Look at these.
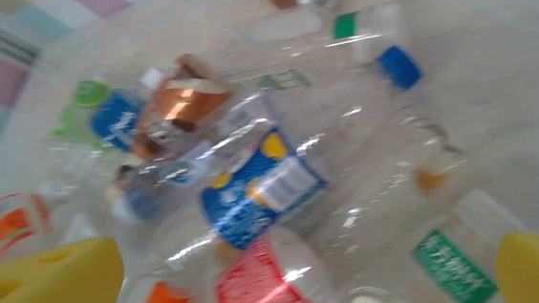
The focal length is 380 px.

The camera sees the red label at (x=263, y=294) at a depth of eight inches.
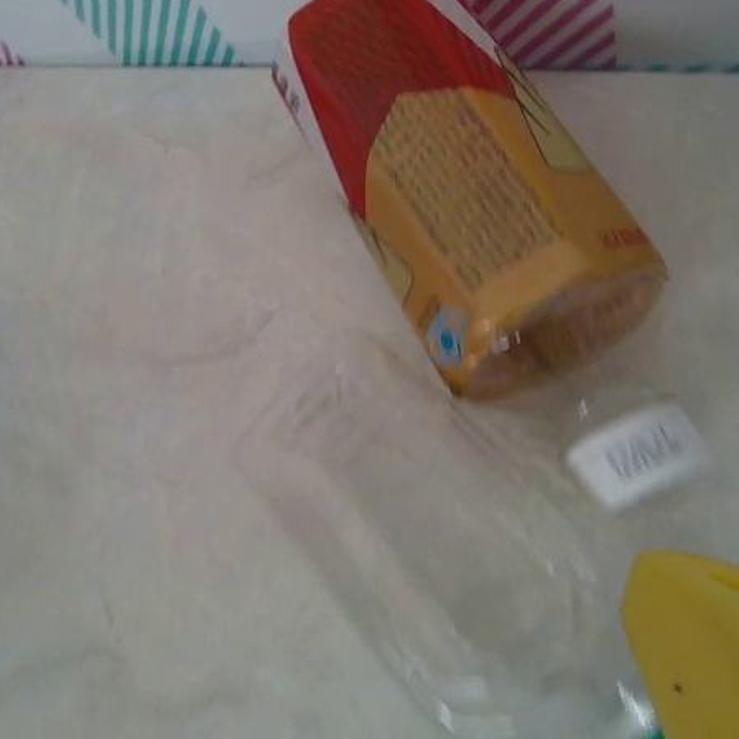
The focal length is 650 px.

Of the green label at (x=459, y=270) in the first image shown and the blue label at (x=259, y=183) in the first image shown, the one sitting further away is the blue label.
